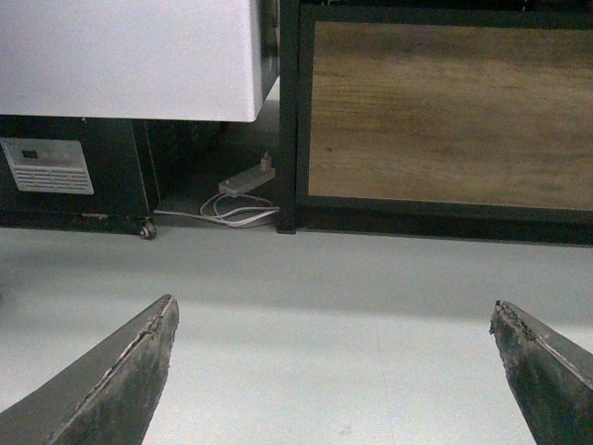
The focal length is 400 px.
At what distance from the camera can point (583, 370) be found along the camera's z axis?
73 millimetres

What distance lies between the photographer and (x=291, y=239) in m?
1.07

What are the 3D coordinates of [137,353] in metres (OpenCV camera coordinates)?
(-0.032, 0.026, 0.079)

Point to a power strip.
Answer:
(243, 180)

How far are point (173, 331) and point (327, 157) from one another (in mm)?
870

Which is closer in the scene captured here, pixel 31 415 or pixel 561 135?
pixel 31 415

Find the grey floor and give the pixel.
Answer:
(330, 265)

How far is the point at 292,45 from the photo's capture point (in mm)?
827

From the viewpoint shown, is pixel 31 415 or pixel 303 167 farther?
pixel 303 167

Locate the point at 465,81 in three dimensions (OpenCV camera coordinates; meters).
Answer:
(0.363, -0.301, 0.843)

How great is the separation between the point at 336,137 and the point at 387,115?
12.4 cm

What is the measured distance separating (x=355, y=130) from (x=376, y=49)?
0.572 feet

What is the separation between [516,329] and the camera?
0.09 m

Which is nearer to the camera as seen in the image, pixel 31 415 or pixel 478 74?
pixel 31 415

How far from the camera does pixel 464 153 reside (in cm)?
91.0

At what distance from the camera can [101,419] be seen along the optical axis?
0.07 metres

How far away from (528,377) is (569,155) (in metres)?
1.01

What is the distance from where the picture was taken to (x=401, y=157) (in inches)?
36.45

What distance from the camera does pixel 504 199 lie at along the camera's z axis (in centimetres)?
95.7
